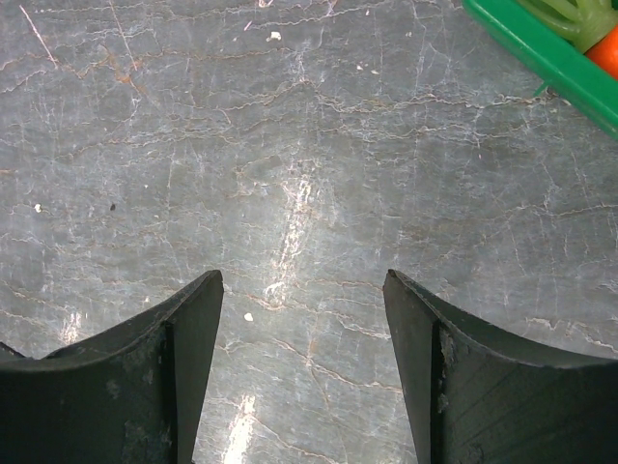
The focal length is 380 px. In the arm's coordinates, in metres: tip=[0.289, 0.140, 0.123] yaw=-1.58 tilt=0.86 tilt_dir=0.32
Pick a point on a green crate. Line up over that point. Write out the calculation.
Green crate: at (577, 79)
Where the gripper would land: (360, 246)
Error right in the picture ~ 0.102 m
Error up in the picture ~ 0.079 m
Picture right, in the arm's axes = (cos(yaw), sin(yaw)) = (cos(-1.58), sin(-1.58)) = (-0.009, -1.000)
Picture up, in the arm's axes = (-sin(yaw), cos(yaw)) = (1.000, -0.009)
Move = error right * picture right + error up * picture up = 0.102 * (-0.009, -1.000) + 0.079 * (1.000, -0.009) = (0.078, -0.103) m
Target = tip + move = (0.289, 0.140) + (0.078, -0.103) = (0.367, 0.037) m
Length of the move = sqrt(0.078**2 + (-0.103)**2) = 0.129 m
Lined up before moving (within 0.02 m)? 0.129 >= 0.02, so no
